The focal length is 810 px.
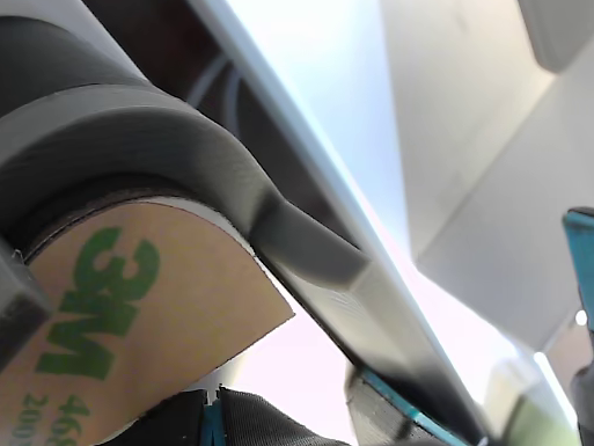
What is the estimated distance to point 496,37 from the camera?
0.996ft

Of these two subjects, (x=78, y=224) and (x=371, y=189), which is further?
(x=371, y=189)

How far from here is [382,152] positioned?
0.957ft

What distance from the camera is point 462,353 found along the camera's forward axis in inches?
16.35

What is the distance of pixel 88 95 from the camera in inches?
4.09

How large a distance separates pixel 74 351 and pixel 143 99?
3.6 cm

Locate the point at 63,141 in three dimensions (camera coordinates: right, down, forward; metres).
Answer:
(-0.030, -0.011, 0.098)

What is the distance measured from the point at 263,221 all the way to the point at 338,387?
0.155 feet

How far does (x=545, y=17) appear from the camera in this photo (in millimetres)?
319

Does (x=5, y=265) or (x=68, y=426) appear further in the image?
(x=68, y=426)

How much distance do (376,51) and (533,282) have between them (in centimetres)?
11.8

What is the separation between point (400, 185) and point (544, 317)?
7.9 cm

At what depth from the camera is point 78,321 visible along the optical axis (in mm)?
104

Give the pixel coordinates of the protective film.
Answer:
(149, 314)

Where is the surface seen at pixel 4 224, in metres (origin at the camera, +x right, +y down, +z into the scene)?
(-0.038, 0.000, 0.097)

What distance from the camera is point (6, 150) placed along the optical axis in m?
0.095

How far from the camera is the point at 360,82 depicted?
0.875 ft
